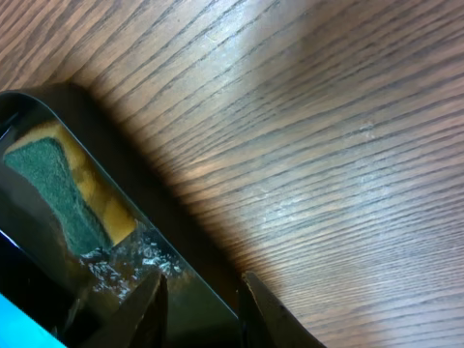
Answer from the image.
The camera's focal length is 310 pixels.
Depth-wise, along the approach, the sponge @ x=45, y=156 lies in front of the fingers by 11 centimetres.
To reach the sponge @ x=45, y=156, the hand has to go left.
